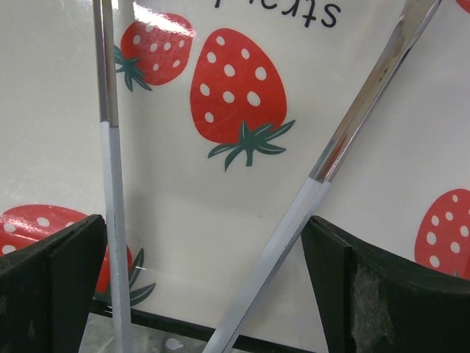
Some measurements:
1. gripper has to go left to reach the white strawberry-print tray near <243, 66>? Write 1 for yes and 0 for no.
0
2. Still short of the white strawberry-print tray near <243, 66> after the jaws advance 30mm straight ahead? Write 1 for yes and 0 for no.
1
